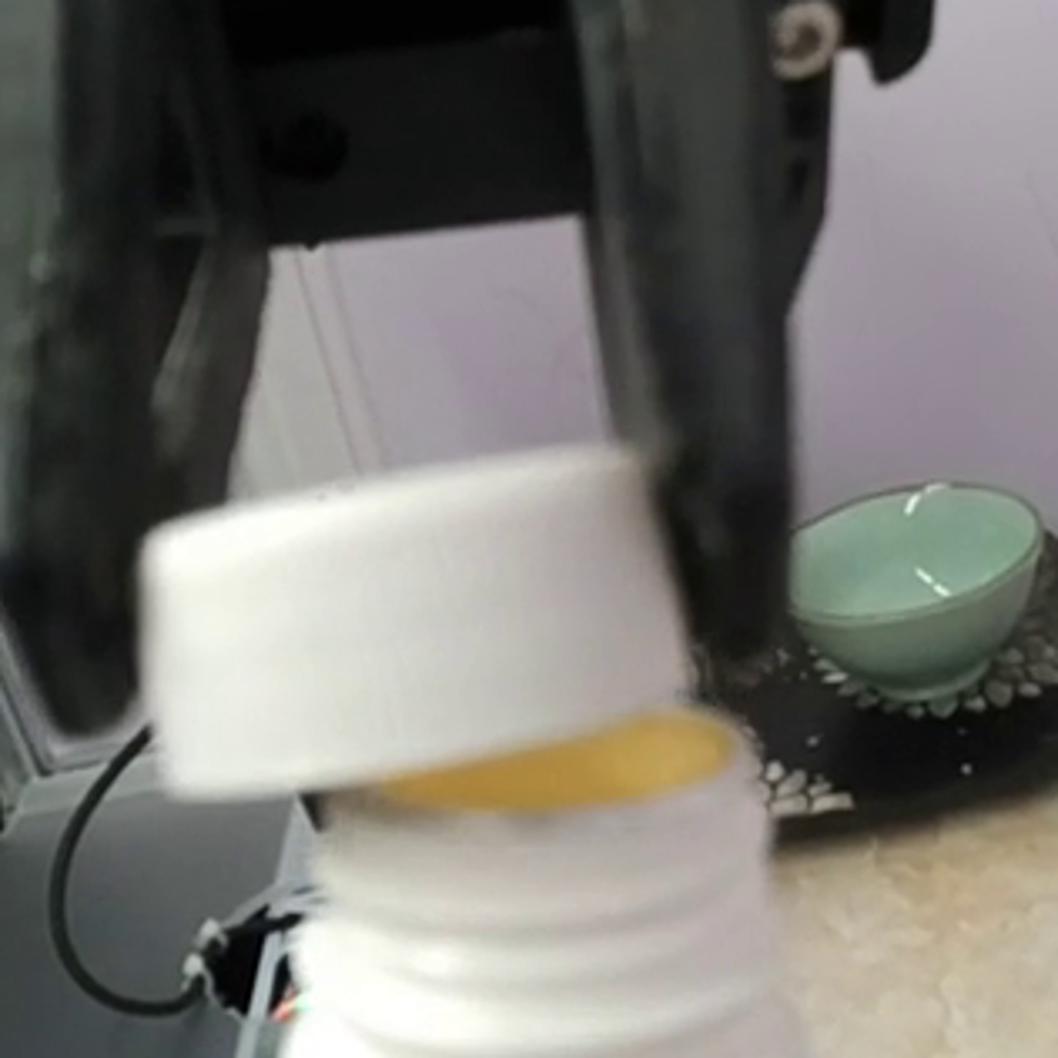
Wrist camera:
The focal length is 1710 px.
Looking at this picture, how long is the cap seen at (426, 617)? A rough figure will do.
23 millimetres
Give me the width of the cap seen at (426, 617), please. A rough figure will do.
11 millimetres
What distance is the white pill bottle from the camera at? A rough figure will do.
75 millimetres
